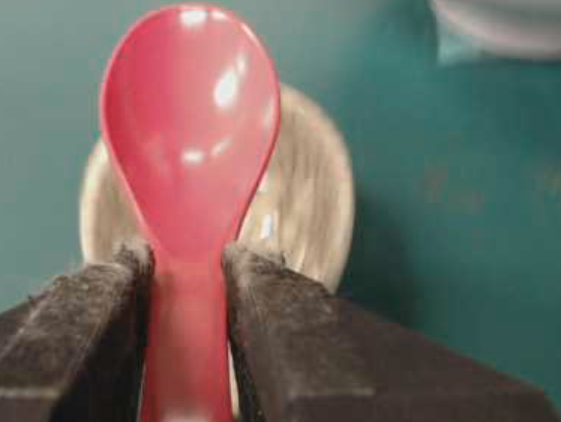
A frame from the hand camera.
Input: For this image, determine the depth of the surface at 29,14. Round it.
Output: ~0.33 m
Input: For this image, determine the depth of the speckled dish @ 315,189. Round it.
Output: ~0.23 m
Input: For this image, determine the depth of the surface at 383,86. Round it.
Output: ~0.29 m
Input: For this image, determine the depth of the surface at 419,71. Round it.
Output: ~0.29 m
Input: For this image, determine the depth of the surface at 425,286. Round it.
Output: ~0.24 m
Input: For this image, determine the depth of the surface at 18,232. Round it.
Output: ~0.26 m
